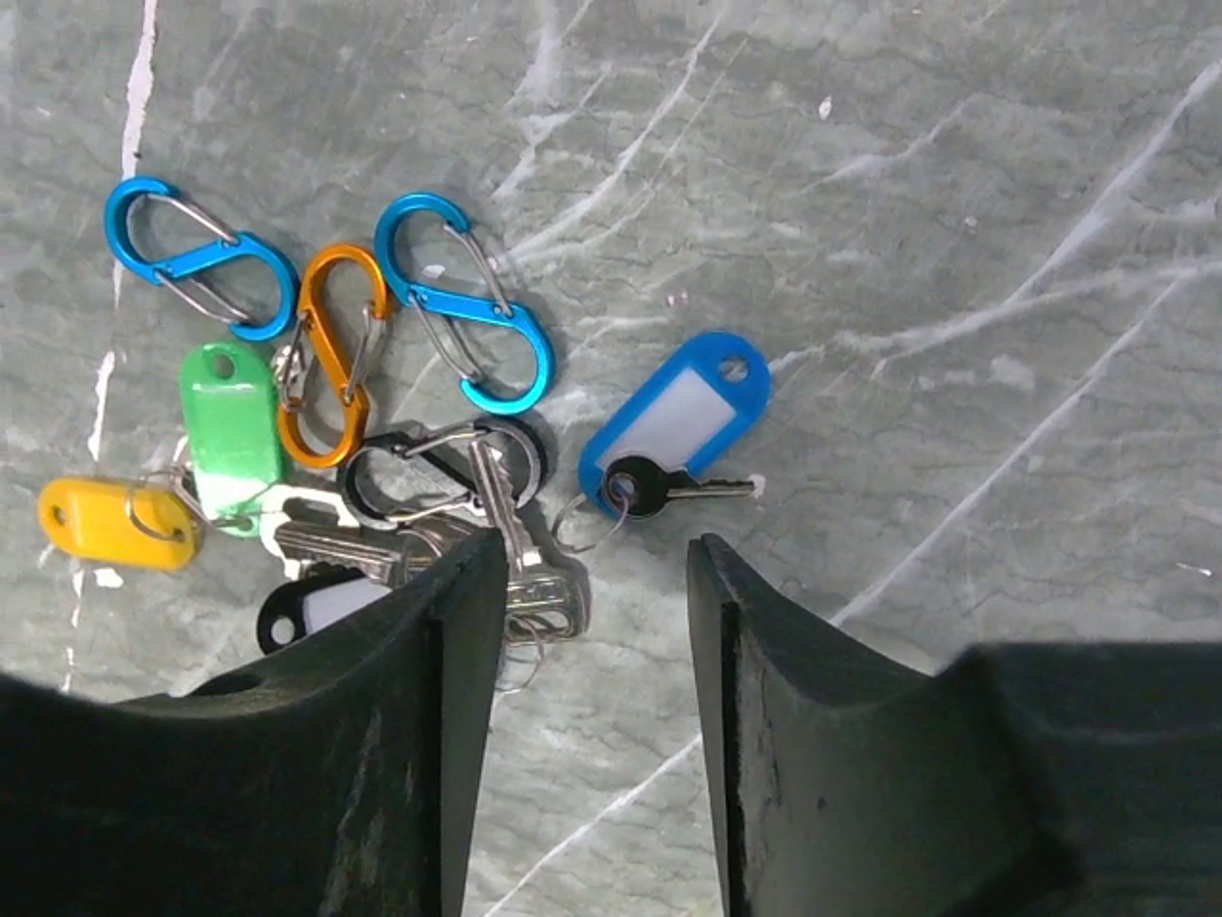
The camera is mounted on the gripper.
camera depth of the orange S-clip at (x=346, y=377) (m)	0.17
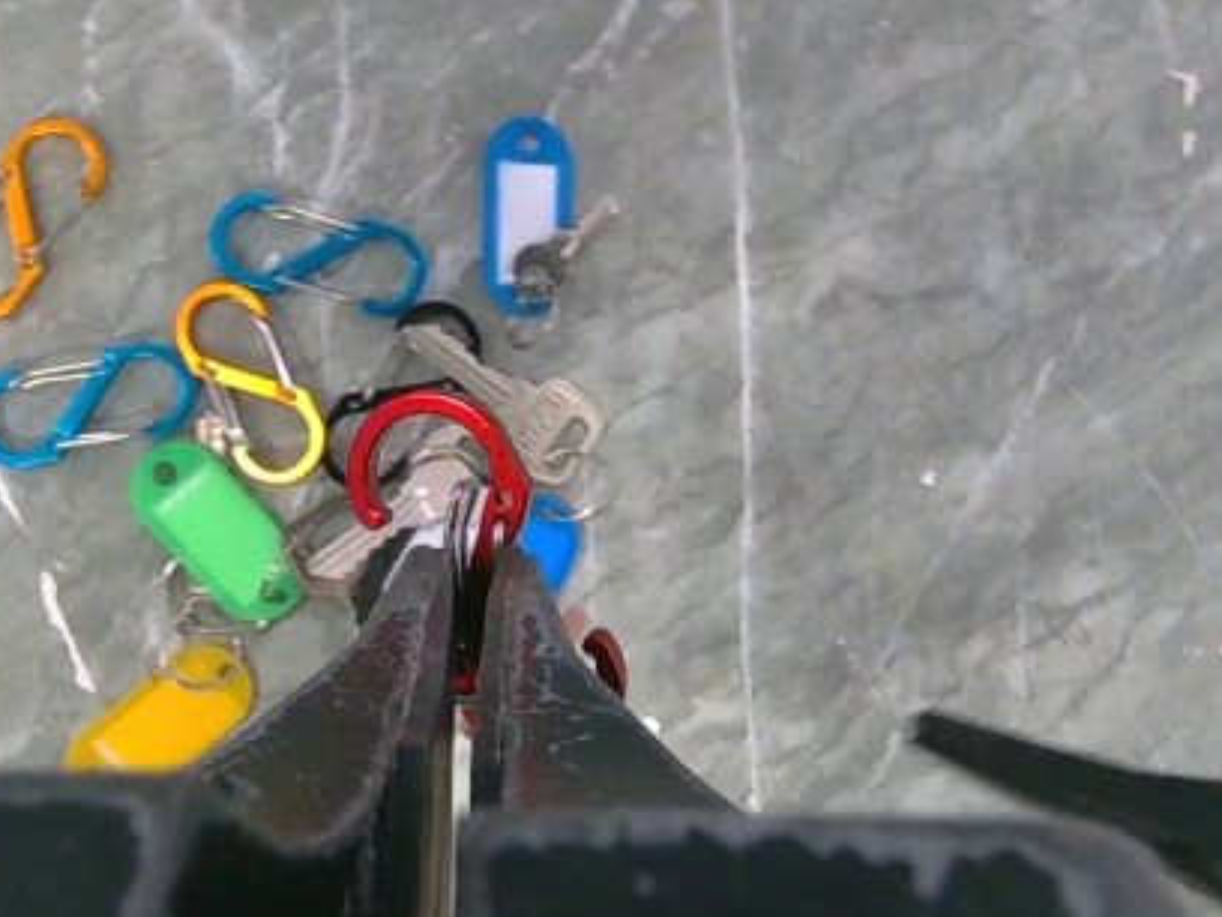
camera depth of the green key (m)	0.27
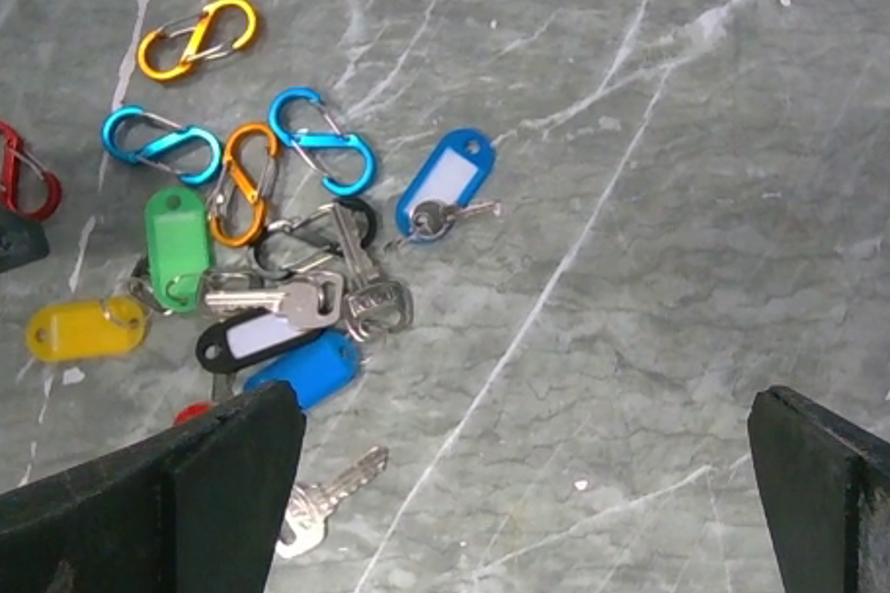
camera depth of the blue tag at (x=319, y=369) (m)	0.28
